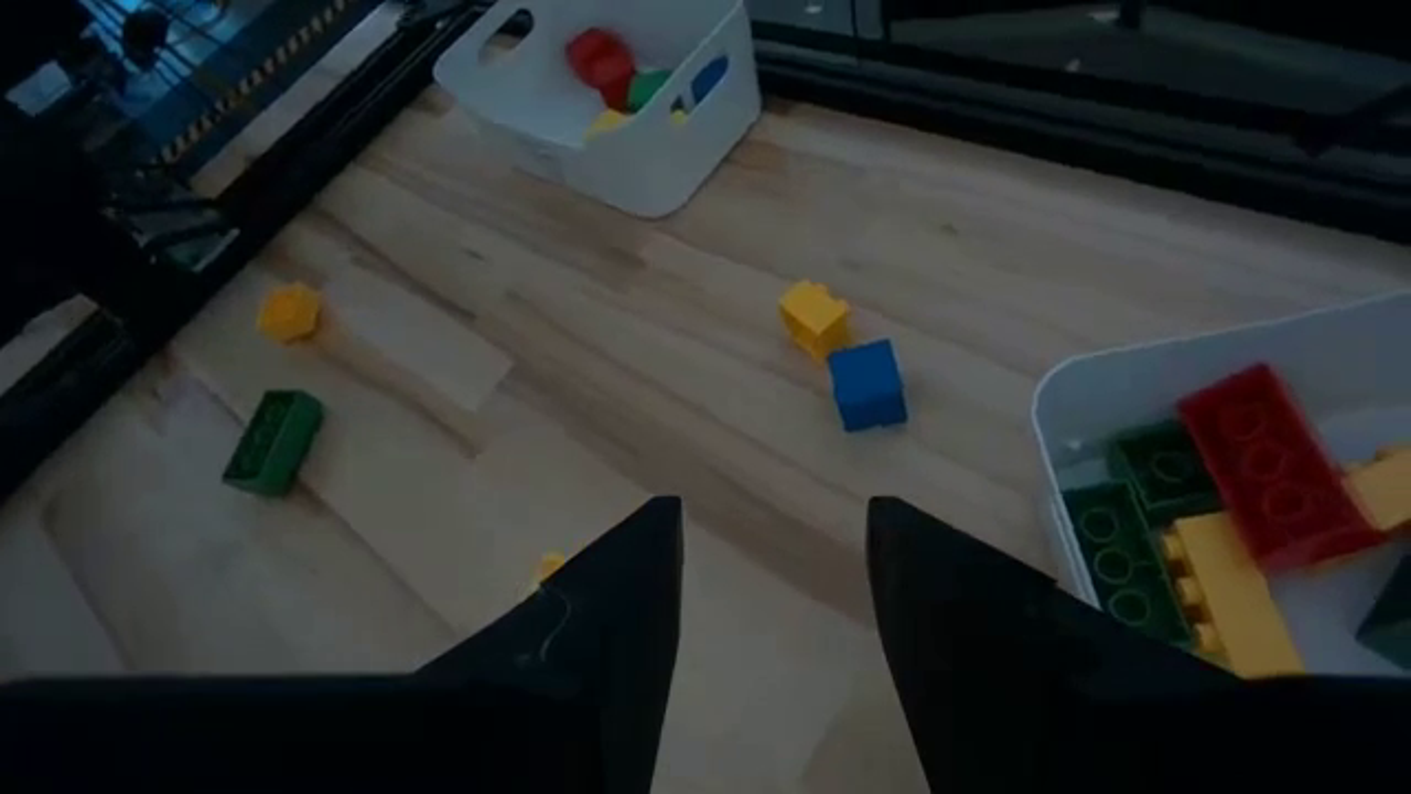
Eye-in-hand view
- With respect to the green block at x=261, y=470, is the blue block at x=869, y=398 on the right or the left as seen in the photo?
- right
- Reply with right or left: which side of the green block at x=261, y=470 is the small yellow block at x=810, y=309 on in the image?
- right
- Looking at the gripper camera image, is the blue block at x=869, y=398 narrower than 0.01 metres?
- no
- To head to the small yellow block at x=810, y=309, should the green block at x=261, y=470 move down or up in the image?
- up
